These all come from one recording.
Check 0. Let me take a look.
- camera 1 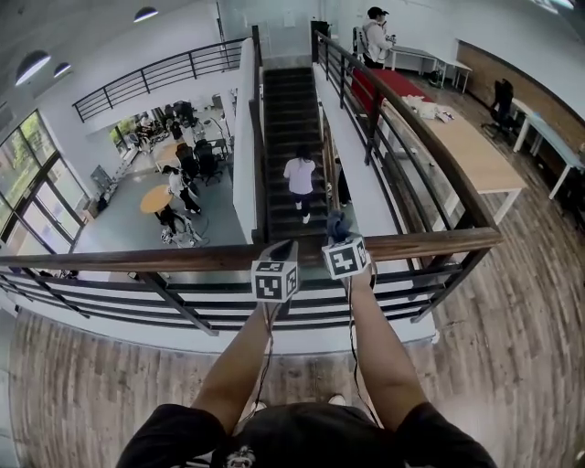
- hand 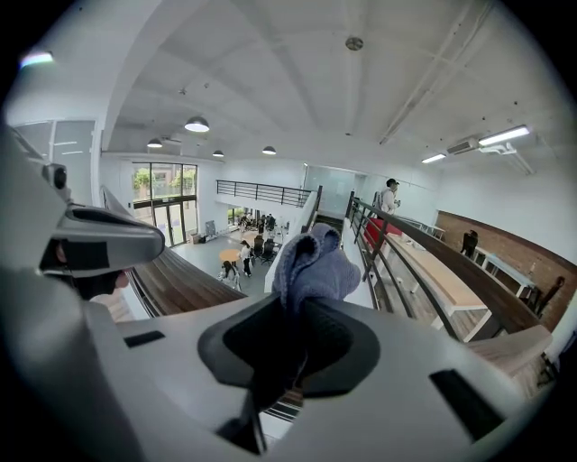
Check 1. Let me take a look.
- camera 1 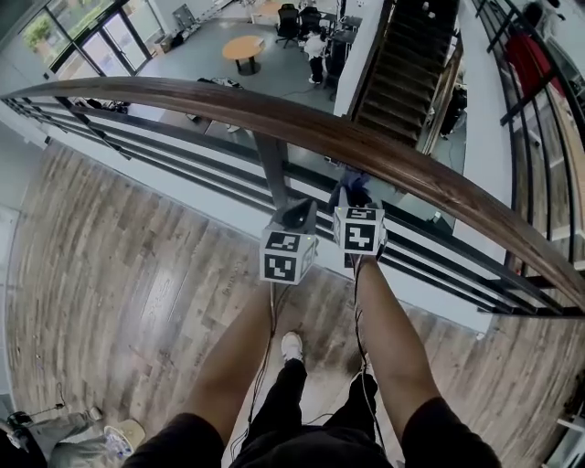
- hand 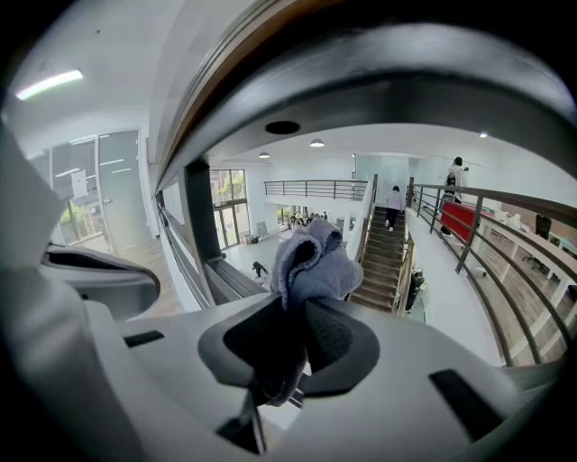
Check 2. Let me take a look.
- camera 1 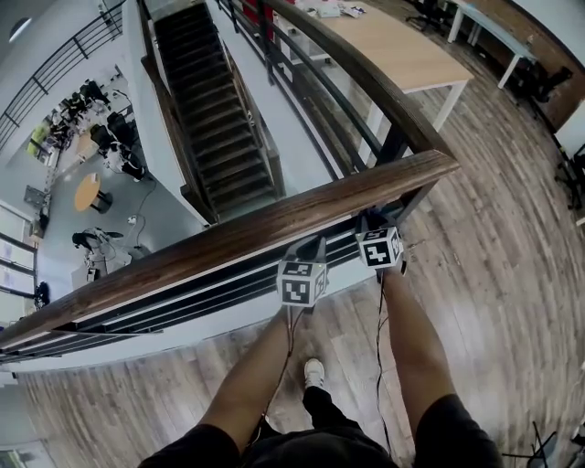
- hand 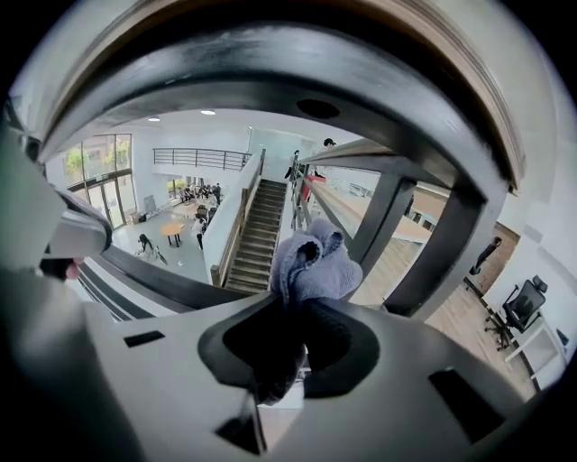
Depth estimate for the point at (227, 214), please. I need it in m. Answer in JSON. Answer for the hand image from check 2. {"value_m": 3.22}
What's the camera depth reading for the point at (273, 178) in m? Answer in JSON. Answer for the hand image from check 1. {"value_m": 8.03}
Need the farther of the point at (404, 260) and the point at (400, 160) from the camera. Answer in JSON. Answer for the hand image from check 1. {"value": "point at (400, 160)"}
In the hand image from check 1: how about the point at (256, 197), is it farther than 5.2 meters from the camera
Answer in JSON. {"value": true}
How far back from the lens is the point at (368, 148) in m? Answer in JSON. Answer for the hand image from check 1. {"value_m": 4.58}
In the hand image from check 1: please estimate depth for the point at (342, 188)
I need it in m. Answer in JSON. {"value_m": 5.83}
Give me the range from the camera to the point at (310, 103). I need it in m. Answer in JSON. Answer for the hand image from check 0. {"value_m": 3.16}
